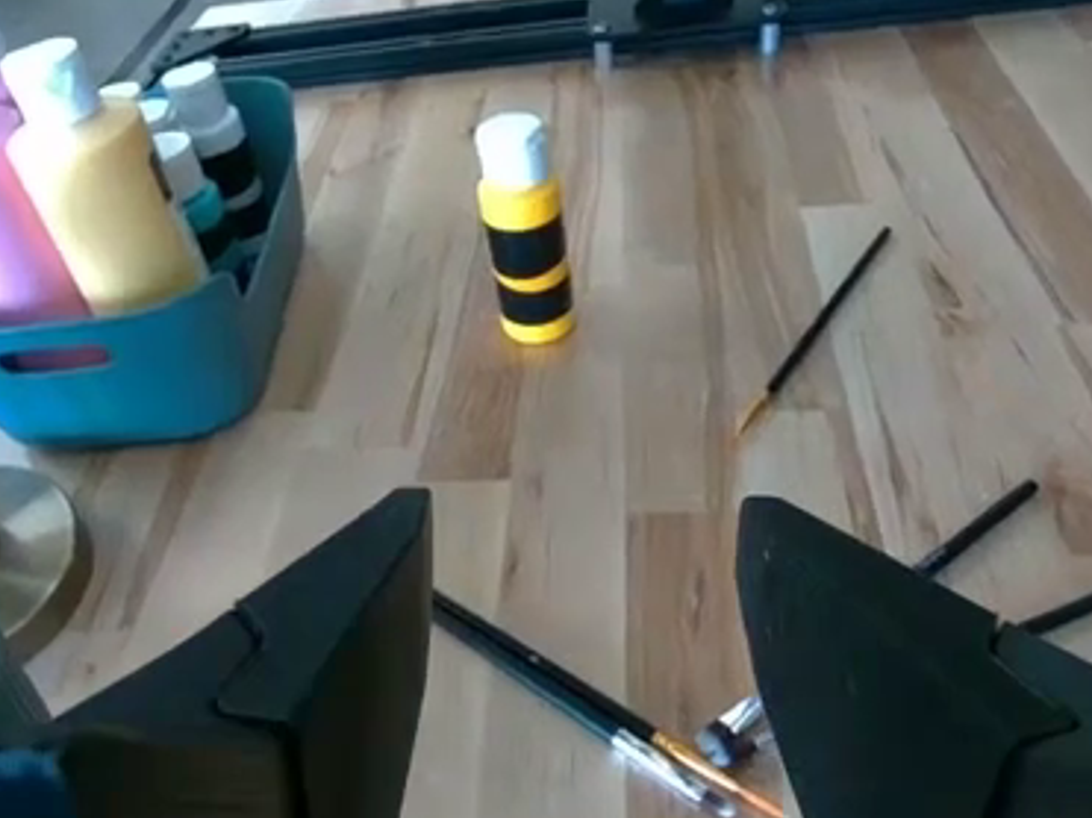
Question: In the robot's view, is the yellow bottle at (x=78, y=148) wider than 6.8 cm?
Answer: No

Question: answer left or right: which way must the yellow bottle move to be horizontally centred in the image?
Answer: Right

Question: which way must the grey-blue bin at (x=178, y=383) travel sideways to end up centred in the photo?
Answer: Right

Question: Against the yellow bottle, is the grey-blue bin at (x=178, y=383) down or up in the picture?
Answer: Down

